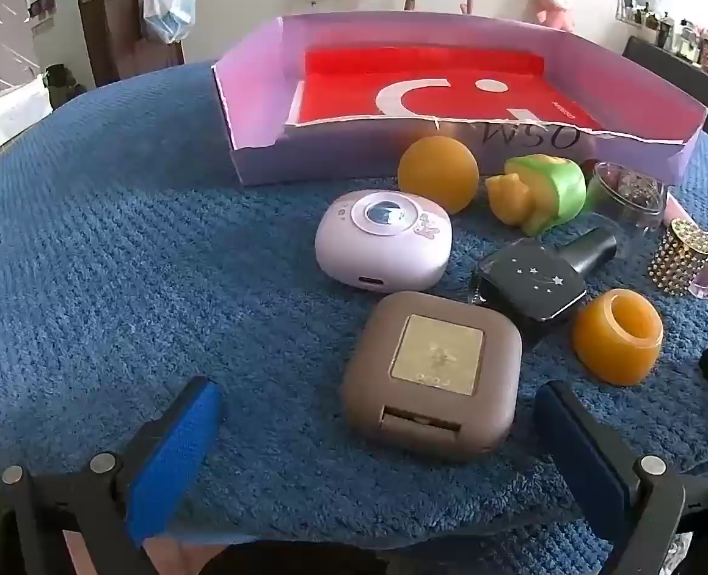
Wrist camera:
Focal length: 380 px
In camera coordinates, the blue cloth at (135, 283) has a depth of fifteen centimetres.
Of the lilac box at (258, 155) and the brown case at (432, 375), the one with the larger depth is the lilac box.
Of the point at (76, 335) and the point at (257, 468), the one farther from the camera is the point at (76, 335).
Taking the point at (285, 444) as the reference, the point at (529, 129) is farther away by six centimetres.
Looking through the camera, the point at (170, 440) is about eight centimetres away.
